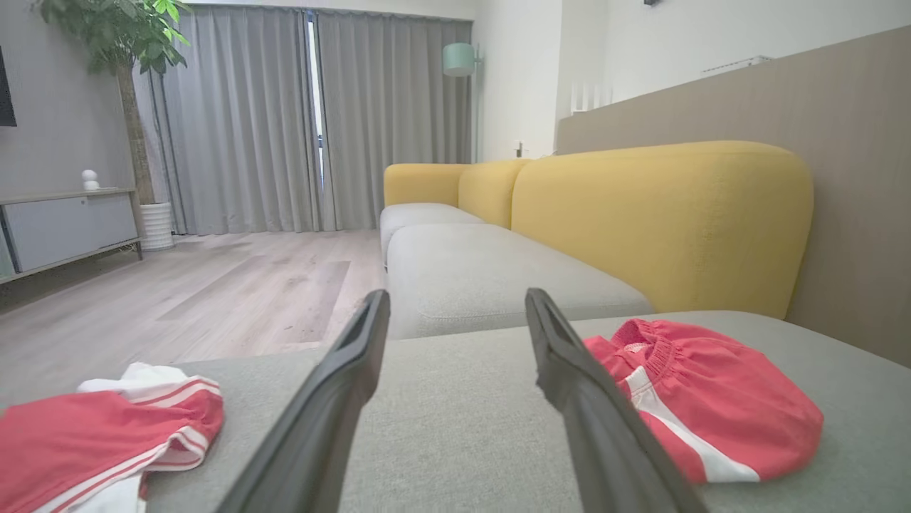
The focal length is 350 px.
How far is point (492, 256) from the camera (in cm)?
97.1
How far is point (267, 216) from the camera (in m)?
3.456
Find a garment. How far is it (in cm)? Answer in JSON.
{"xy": [732, 419], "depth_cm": 26.0}
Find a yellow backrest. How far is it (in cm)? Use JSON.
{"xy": [681, 216], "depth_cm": 74.8}
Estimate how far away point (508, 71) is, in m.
2.529
